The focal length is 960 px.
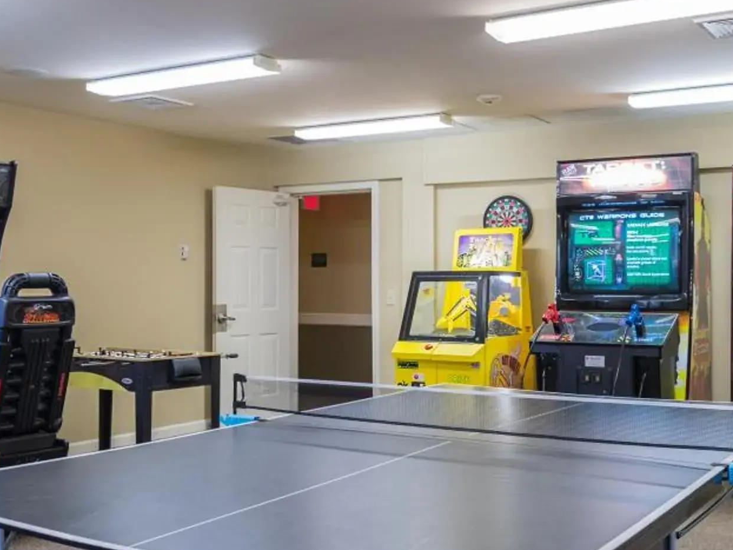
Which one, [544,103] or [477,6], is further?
[544,103]

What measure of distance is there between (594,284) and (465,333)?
102 centimetres

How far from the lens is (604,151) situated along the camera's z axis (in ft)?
24.1

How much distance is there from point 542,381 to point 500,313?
95 centimetres

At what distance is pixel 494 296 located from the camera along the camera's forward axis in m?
6.98

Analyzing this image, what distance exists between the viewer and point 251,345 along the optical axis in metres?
8.27

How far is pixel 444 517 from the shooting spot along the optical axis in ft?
6.75

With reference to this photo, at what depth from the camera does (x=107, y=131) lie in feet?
23.9

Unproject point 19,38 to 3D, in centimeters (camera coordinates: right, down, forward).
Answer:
(-175, -118, 486)

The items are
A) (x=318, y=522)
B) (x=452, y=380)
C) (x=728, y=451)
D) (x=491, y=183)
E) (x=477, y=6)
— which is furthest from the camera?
(x=491, y=183)

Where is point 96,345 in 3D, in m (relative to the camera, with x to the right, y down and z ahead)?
(-2.00, 0.52, 7.09)

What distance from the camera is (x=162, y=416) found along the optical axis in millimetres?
7669

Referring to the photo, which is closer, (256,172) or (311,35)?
(311,35)

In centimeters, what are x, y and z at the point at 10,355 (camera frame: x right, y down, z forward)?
(-181, 41, 486)

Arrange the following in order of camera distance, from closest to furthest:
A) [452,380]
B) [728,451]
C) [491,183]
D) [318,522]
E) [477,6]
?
1. [318,522]
2. [728,451]
3. [477,6]
4. [452,380]
5. [491,183]

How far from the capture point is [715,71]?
5653 millimetres

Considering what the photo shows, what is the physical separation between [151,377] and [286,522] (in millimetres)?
3420

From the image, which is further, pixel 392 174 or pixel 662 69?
pixel 392 174

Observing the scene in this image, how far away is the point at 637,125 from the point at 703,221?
41.2 inches

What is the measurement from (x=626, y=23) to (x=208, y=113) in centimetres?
346

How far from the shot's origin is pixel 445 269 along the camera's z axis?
782 centimetres

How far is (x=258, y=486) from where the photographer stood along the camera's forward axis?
2.36 meters

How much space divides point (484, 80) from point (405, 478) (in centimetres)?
381
